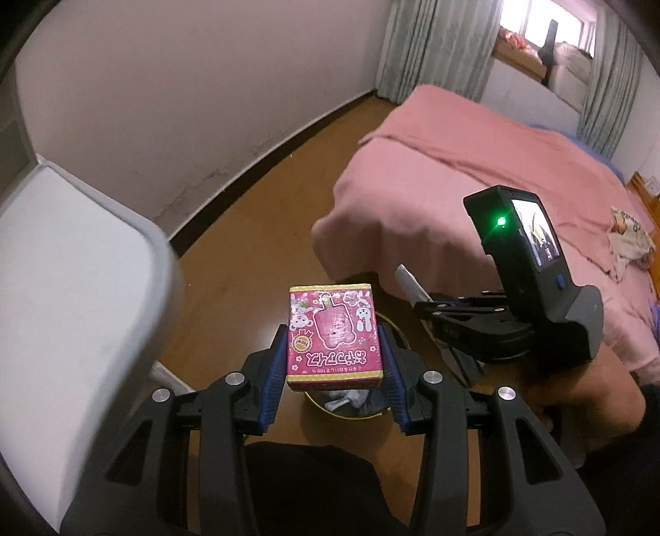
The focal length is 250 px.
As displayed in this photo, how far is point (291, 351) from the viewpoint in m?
0.108

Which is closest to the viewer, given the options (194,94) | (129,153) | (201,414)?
(201,414)

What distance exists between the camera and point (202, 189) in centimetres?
85.1

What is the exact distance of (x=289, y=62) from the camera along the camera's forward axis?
0.903 meters

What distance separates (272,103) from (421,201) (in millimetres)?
929

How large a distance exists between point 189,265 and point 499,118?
217.7 centimetres

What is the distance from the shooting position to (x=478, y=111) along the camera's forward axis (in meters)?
1.284

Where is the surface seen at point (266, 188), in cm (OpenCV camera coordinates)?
(-31.3, -38.3, 116.0)

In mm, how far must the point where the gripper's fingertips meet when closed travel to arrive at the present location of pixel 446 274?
473

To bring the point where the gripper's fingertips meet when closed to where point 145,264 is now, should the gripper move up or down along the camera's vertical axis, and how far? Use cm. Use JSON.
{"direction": "up", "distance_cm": 3.6}

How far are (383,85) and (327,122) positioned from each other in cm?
120.8

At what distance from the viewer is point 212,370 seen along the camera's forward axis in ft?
2.134

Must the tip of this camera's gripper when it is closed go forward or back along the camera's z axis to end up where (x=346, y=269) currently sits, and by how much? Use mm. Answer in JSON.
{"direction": "forward", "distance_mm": 478}

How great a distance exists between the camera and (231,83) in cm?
68.8

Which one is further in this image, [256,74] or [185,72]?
[256,74]

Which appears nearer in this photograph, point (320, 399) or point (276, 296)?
point (320, 399)

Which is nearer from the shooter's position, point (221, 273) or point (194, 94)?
point (194, 94)

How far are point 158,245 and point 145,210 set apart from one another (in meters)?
0.738

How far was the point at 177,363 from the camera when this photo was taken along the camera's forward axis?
0.639 meters

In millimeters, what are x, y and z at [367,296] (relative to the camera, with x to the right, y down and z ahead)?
(18, 14, 123)

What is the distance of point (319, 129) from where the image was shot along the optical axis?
5.202 ft

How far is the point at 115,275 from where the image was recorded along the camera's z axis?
0.093 meters

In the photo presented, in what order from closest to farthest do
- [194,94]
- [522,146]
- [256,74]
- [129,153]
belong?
[129,153] < [194,94] < [256,74] < [522,146]

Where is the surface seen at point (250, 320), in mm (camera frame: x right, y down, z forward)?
(-255, 166, 767)

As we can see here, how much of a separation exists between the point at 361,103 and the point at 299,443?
8.828 feet

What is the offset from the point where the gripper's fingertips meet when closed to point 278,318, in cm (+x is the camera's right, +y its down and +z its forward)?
(-16.7, 12.5, 65.4)

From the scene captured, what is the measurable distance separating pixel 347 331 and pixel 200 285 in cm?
83.9
